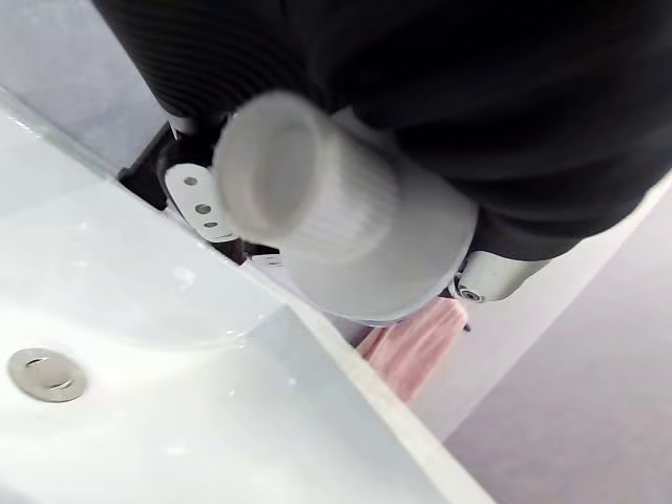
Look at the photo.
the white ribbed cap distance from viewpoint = 6.7 cm
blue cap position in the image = not in the image
